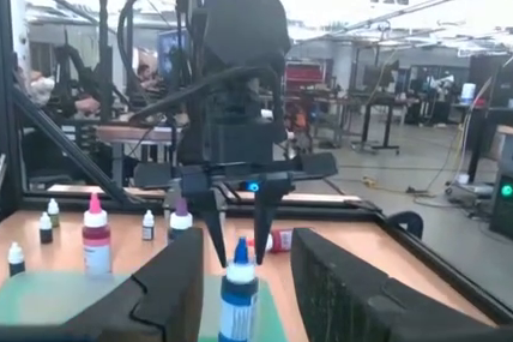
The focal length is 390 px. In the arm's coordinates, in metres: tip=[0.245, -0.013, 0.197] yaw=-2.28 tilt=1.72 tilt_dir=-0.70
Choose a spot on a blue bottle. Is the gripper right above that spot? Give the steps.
Blue bottle: pixel (239, 288)
Spot straight below the gripper: below the image
Gap right in the image ≈ 0.018 m
Gap up in the image ≈ 0.229 m
Image right, in the arm's axes = (cos(yaw), sin(yaw)) = (cos(-2.28), sin(-2.28)) = (-0.651, -0.759)
Image up, in the arm's axes = (-sin(yaw), cos(yaw)) = (0.759, -0.651)
Move = gap right * image right + gap up * image up = 0.018 * (-0.651, -0.759) + 0.229 * (0.759, -0.651) = (0.162, -0.163) m
Goal = tip + move = (0.245, -0.013) + (0.162, -0.163) = (0.407, -0.176) m
Length of the move = sqrt(0.162^2 + (-0.163)^2) = 0.230 m
Lined up (within 0.02 m)? 0.230 >= 0.02, so no
